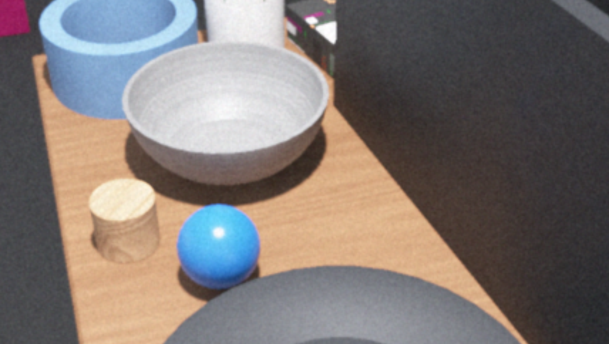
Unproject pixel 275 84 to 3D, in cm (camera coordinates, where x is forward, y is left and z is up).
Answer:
(59.2, 1.9, 5.5)

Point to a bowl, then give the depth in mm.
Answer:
(226, 110), 597 mm

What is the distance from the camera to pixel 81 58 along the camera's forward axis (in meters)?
0.579

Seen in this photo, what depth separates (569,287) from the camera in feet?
1.329

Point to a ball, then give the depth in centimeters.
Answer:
[218,246], 45.4 centimeters

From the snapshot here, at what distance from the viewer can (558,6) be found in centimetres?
36.6

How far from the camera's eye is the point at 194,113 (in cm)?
59.2

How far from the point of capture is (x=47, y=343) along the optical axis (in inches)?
54.43

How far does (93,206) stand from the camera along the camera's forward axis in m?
0.485

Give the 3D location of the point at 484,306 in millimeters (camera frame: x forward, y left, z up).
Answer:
(472, -91, -68)

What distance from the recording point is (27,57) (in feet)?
6.694

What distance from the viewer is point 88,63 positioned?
0.580 m
